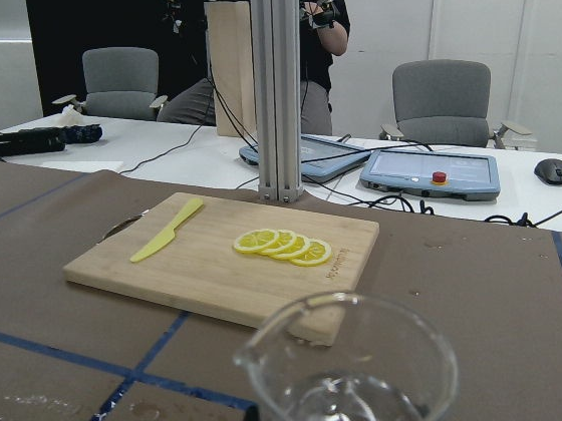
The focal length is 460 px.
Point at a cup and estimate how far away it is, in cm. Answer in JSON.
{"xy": [338, 356], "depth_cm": 42.4}
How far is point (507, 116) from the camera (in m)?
2.434
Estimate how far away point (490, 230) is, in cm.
65.4
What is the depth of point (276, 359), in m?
0.425
